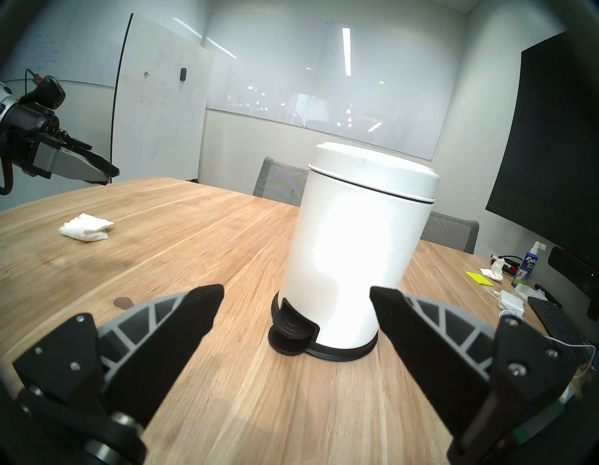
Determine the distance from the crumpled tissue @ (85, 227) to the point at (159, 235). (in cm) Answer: 15.6 centimetres
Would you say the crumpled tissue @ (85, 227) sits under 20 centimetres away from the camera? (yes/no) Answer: no
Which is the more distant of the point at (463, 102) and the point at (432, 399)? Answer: the point at (463, 102)
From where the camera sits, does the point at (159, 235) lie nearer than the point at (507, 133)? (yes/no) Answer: yes
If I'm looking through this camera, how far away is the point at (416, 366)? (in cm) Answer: 7.3 centimetres
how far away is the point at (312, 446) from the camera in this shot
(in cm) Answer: 18.8 centimetres
